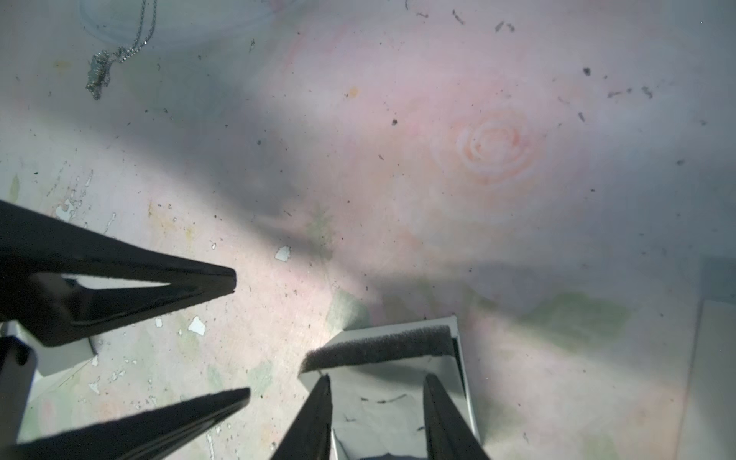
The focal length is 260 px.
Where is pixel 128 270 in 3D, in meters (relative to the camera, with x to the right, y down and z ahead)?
(-0.091, 0.011, 0.096)

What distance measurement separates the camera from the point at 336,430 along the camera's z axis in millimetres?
119

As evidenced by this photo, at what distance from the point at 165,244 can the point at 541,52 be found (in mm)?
279

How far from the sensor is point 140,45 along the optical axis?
21.1 cm

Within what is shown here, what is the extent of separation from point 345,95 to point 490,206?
107 millimetres

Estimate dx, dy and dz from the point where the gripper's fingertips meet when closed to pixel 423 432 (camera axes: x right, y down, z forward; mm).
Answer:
(25, 38, 32)

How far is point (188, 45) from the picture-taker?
0.645 feet

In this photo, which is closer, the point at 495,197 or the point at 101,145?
the point at 495,197

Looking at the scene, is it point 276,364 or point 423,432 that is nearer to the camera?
point 423,432

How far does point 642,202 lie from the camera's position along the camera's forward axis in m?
0.120

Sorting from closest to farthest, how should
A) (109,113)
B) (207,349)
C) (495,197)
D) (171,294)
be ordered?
(171,294) → (495,197) → (207,349) → (109,113)

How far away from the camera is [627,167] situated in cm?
12.2

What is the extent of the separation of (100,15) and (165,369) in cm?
28.6

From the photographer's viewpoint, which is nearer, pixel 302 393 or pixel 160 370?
pixel 302 393

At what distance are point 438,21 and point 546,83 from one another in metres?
0.067

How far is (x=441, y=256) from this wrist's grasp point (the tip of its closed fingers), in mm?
76

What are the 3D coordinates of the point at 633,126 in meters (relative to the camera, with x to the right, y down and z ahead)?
(0.123, -0.049, 0.121)

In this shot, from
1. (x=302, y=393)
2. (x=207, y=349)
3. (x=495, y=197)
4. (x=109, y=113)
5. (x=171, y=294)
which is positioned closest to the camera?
(x=171, y=294)

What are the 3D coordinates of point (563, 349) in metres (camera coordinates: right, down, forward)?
(0.097, 0.052, 0.130)

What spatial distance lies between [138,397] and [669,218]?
1.231 ft

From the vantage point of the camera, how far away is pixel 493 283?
139 millimetres

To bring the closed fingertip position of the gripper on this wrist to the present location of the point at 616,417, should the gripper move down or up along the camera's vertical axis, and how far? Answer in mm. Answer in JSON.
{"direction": "down", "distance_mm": 30}

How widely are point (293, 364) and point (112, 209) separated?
20.7 centimetres

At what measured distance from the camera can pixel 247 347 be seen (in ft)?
0.611

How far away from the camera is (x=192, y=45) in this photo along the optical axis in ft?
0.642

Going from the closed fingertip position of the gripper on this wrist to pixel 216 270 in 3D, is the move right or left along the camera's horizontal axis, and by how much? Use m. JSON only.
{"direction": "left", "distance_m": 0.073}

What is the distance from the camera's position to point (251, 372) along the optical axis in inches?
7.30
